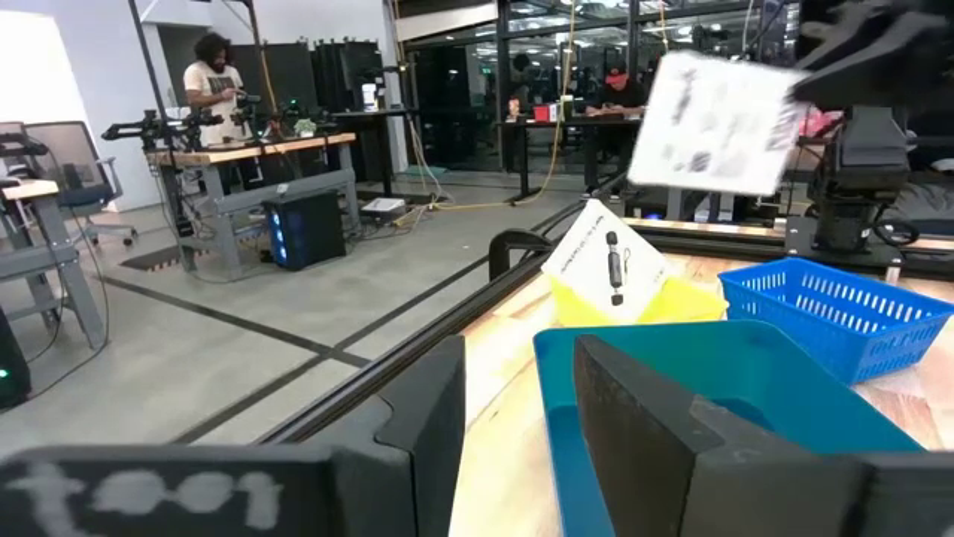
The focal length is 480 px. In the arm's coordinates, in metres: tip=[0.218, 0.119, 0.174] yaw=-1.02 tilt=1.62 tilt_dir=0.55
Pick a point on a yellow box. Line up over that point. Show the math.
Yellow box: at (683, 305)
Where the gripper would land: below the picture
Gap right in the picture ≈ 0.184 m
Gap up in the picture ≈ 0.354 m
Picture right, in the arm's axes = (cos(yaw), sin(yaw)) = (cos(-1.02), sin(-1.02)) = (0.523, -0.852)
Picture up, in the arm's axes = (-sin(yaw), cos(yaw)) = (0.852, 0.523)
Move = gap right * picture right + gap up * picture up = 0.184 * (0.523, -0.852) + 0.354 * (0.852, 0.523) = (0.398, 0.028) m
Target = tip + move = (0.218, 0.119) + (0.398, 0.028) = (0.616, 0.147) m
Length of the move = sqrt(0.398^2 + 0.028^2) = 0.399 m
Lined up to begin with (within 0.02 m)? 0.399 >= 0.02, so no
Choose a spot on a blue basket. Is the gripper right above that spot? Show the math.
Blue basket: at (853, 340)
Where the gripper would land: below the picture
Gap right in the picture ≈ 0.273 m
Gap up in the picture ≈ 0.243 m
Picture right, in the arm's axes = (cos(yaw), sin(yaw)) = (cos(-1.02), sin(-1.02)) = (0.523, -0.852)
Picture up, in the arm's axes = (-sin(yaw), cos(yaw)) = (0.852, 0.523)
Move = gap right * picture right + gap up * picture up = 0.273 * (0.523, -0.852) + 0.243 * (0.852, 0.523) = (0.350, -0.106) m
Target = tip + move = (0.218, 0.119) + (0.350, -0.106) = (0.568, 0.013) m
Length of the move = sqrt(0.350^2 + (-0.106)^2) = 0.366 m
Lined up (within 0.02 m)? 0.366 >= 0.02, so no
